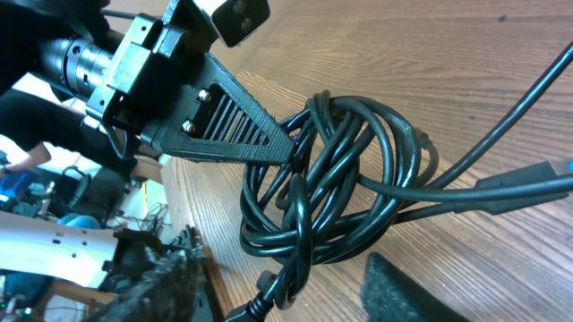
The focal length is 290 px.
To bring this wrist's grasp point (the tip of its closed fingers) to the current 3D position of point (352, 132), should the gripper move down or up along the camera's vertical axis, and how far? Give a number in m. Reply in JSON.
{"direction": "up", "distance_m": 0.048}

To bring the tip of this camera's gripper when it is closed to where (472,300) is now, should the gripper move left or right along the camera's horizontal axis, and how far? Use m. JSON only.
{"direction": "right", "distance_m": 0.167}

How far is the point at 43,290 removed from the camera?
135.8 centimetres

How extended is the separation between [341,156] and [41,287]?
1.79m

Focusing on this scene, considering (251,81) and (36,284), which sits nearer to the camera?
(251,81)

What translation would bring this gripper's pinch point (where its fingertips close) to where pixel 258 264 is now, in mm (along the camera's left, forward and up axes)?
(39, 349, -126)

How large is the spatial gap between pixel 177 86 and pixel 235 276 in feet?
1.21

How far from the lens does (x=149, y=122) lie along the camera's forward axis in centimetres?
17.2

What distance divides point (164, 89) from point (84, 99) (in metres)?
0.07

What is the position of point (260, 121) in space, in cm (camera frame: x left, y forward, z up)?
(1.4, 17.7, 2.3)

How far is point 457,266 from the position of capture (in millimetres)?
275

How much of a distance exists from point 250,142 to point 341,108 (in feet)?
0.20

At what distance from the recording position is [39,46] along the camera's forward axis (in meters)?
0.19

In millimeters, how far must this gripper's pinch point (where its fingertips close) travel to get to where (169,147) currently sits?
109

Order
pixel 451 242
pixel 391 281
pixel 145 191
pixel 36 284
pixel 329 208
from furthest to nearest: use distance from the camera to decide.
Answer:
pixel 145 191, pixel 36 284, pixel 451 242, pixel 329 208, pixel 391 281

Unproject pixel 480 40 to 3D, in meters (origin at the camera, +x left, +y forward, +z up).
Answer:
(-0.268, 0.391, 0.162)

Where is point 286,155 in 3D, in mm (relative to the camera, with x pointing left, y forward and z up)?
(-2, 175, 2)

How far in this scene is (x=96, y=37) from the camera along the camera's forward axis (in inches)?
7.30

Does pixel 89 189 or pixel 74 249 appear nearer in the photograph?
pixel 74 249

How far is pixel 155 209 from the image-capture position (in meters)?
2.52

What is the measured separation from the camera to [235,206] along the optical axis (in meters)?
0.56

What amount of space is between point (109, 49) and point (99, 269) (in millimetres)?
310

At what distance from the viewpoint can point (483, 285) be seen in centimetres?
25.5

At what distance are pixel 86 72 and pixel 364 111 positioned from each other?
6.81 inches

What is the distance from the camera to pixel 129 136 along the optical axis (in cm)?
18.8

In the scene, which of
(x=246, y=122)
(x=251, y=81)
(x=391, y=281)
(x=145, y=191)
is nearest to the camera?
(x=391, y=281)

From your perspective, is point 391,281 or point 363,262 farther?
point 363,262
